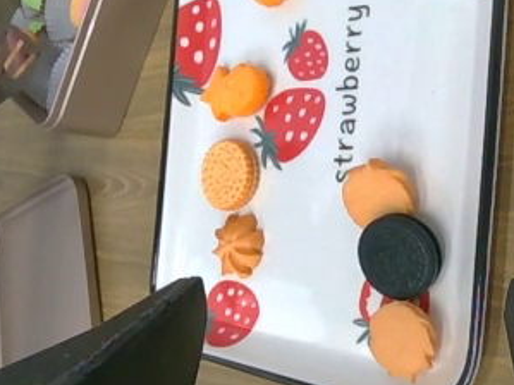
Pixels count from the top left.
Gust hitting the black cookie at column 401, row 248 on its outward-facing side: would it move right or left in the photo?
left
Drawing a vertical line through the black cookie at column 401, row 248, how many of the small orange cookie at column 229, row 171 and the black cookie at column 401, row 248 lie strictly to its right in the picture: none or one?
none
Compared with the black cookie at column 401, row 248, does the small orange cookie at column 229, row 171 have more room between it and the photo's top edge?
no
